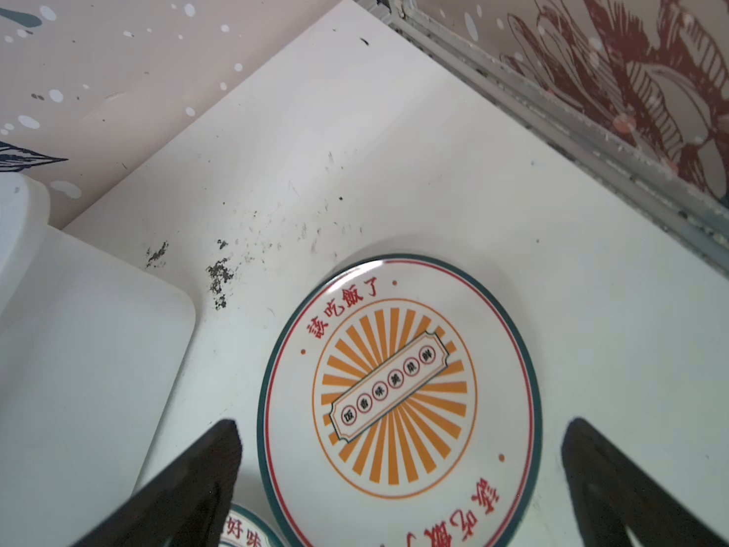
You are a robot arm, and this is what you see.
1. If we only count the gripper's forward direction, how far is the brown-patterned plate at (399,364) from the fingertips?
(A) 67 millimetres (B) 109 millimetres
B
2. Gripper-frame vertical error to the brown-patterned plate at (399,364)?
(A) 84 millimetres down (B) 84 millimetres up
A
